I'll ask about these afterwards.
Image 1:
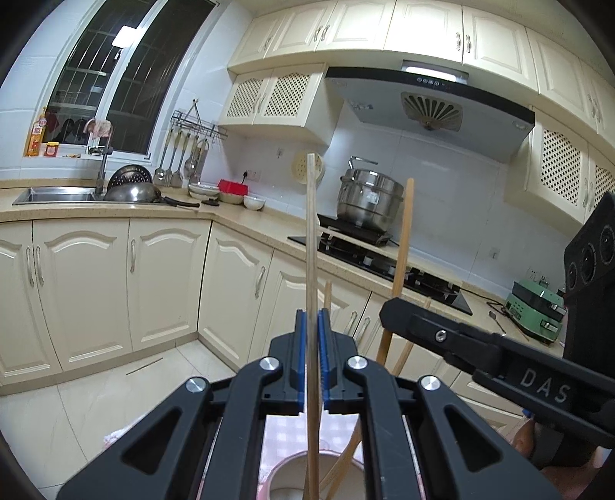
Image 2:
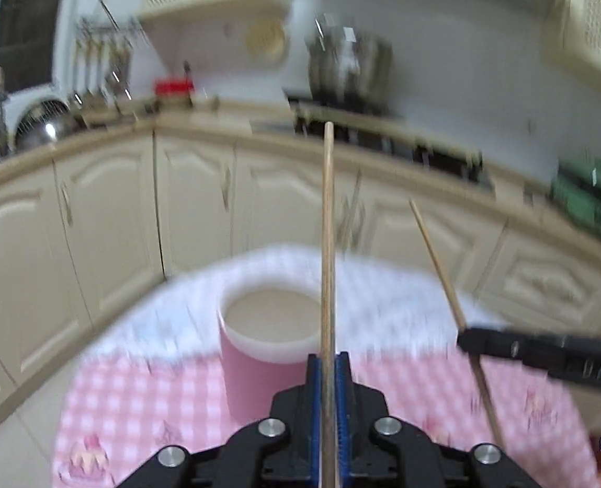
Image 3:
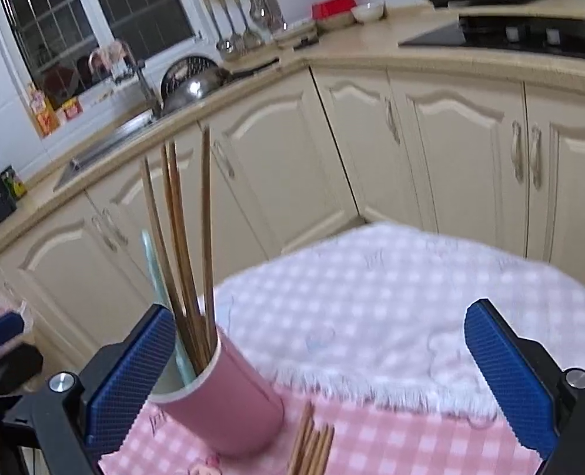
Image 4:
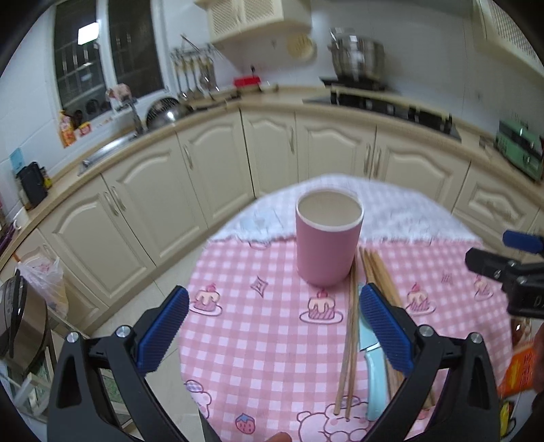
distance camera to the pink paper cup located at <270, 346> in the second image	0.18 m
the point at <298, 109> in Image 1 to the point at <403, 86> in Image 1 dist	0.59 m
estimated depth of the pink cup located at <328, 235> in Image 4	0.21 m
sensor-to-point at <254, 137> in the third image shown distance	1.20 m
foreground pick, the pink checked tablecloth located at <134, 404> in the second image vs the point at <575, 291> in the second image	The pink checked tablecloth located at <134, 404> in the second image
